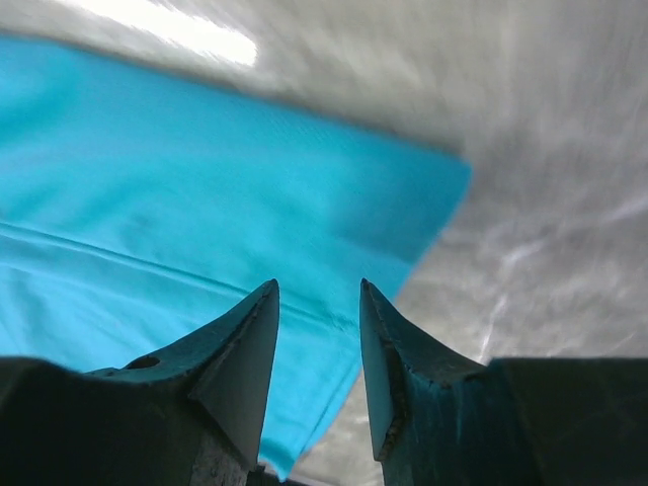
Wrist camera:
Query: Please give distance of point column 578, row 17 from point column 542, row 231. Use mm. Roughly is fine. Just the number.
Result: 77
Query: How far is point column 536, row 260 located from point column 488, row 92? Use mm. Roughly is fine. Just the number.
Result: 78
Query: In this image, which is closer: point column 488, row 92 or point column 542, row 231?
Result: point column 488, row 92
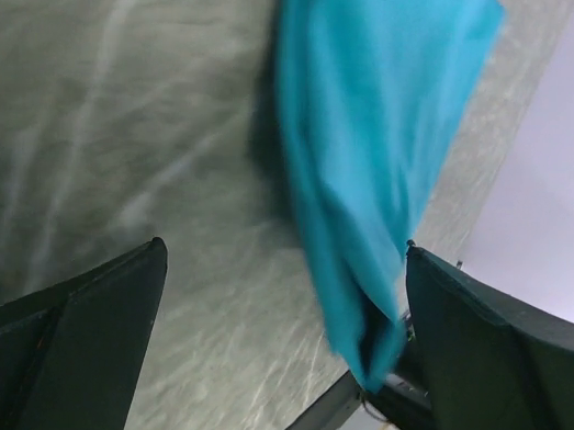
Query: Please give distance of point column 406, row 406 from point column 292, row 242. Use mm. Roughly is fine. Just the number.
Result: 106
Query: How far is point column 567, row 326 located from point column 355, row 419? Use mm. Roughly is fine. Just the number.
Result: 623
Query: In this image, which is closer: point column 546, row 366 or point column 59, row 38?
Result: point column 546, row 366
